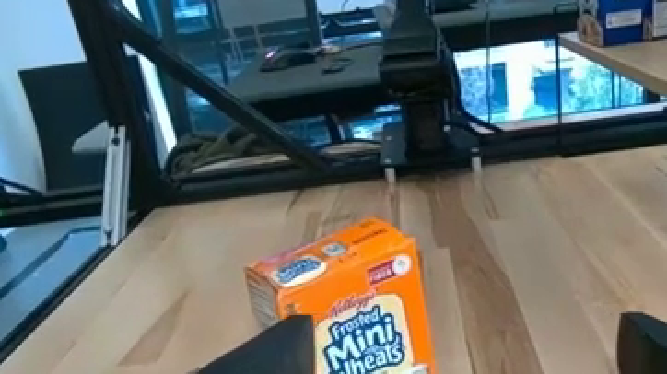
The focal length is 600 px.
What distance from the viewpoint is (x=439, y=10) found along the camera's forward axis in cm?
123.2

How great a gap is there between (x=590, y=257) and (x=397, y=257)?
0.271 meters

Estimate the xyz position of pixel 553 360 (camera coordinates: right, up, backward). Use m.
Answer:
(0.141, -0.111, -0.362)

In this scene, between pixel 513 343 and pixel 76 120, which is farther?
pixel 76 120

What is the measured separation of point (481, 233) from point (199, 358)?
0.275m

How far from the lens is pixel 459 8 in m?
1.227

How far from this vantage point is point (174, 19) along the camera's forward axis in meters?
1.983

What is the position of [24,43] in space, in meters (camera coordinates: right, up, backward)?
(-1.619, 0.753, -3.501)

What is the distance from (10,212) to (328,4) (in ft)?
8.056

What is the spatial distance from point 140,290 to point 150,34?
314 mm

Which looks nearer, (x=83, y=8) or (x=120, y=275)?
(x=120, y=275)

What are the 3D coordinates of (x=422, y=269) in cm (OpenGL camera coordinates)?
(7.8, -7.2, -51.1)

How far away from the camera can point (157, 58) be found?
0.742 m

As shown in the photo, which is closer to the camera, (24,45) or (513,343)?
(513,343)

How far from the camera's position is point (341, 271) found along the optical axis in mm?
268

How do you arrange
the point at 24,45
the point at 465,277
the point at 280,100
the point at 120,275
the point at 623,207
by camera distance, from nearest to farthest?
the point at 465,277, the point at 623,207, the point at 120,275, the point at 280,100, the point at 24,45

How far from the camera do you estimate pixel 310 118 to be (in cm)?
115.0

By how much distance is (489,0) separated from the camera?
4.245 ft

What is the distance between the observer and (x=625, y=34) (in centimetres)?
54.8

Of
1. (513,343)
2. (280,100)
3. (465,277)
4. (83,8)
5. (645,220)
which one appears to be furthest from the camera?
(280,100)

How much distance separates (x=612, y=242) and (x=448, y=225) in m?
0.161

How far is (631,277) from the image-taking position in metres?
0.435

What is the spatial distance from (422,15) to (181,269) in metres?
0.391
